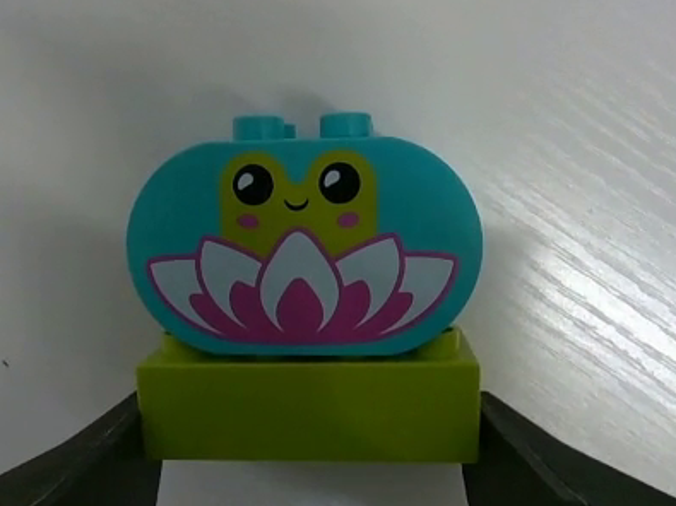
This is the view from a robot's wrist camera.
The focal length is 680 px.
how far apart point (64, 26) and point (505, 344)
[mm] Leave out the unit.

119

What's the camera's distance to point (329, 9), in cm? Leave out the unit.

14.5

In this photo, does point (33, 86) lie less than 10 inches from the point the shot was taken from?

Yes.

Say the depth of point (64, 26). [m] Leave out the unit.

0.150

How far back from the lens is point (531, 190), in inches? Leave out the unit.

5.7

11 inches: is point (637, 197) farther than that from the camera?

No.

